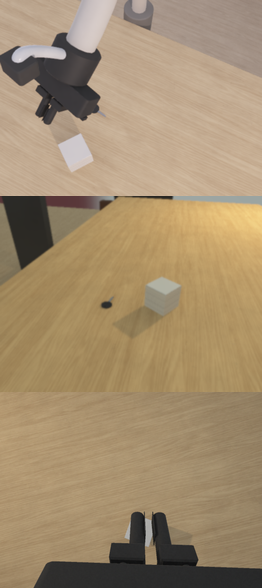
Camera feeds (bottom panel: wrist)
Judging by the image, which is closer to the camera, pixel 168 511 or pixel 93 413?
pixel 168 511

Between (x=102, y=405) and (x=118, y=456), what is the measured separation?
176 millimetres

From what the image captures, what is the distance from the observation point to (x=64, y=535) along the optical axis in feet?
1.333

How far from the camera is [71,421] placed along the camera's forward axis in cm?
47.3

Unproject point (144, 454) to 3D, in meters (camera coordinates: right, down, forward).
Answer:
(0.038, -0.099, 0.437)

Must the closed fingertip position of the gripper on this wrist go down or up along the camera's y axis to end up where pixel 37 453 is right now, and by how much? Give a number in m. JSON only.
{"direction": "up", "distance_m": 0.133}

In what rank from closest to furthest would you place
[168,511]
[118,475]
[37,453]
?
[168,511], [118,475], [37,453]

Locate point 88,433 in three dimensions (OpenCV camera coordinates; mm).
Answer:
(-128, -170, 462)

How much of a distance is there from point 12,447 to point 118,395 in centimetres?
36.2

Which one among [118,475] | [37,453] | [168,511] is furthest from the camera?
[37,453]

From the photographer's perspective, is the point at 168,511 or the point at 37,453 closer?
the point at 168,511

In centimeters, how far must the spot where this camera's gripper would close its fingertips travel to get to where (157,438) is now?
36.0

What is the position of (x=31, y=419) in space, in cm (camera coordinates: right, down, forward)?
(-31.2, -22.3, 48.4)

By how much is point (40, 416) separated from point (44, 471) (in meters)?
0.184

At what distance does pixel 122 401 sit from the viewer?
18.77 inches

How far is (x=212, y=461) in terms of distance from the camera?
16.60 inches

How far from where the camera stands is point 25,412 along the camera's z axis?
0.490 meters

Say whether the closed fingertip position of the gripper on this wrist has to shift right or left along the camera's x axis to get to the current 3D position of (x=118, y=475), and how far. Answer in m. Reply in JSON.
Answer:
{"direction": "left", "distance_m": 0.050}

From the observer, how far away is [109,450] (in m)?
0.446

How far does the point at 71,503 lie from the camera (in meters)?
0.422

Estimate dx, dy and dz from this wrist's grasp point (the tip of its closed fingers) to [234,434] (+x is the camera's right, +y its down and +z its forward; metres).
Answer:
(0.275, -0.181, 0.298)

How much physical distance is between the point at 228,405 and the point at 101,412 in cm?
37.6

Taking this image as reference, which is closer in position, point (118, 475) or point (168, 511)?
point (168, 511)

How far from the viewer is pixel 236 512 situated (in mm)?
391

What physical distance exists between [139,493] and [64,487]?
21.1 centimetres

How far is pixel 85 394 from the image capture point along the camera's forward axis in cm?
49.0

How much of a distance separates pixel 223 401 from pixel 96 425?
1.259ft
